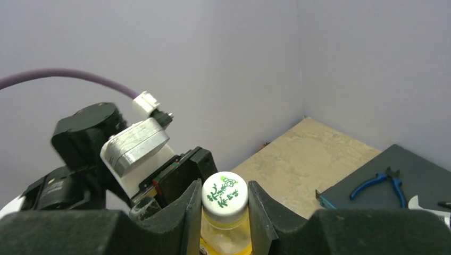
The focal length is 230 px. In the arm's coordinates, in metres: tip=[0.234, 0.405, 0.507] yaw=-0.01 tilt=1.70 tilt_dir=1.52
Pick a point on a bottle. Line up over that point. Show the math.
Bottle: at (224, 225)
Where the gripper would land: (225, 187)
Error right in the picture ≈ -0.003 m
Error up in the picture ≈ -0.021 m
Picture right, in the arm's axes = (cos(yaw), sin(yaw)) = (cos(-0.01), sin(-0.01)) = (1.000, -0.010)
Picture up, in the arm's axes = (-sin(yaw), cos(yaw)) = (0.010, 1.000)
Move = error right × picture right + error up × picture up = -0.003 × (1.000, -0.010) + (-0.021) × (0.010, 1.000) = (-0.003, -0.021) m
Goal = tip + move = (0.234, 0.405) + (-0.003, -0.021) = (0.231, 0.384) m
Distance to move = √((-0.003)² + (-0.021)²) = 0.021 m
Already lined up (within 0.02 m)? 0.021 ≥ 0.02, so no
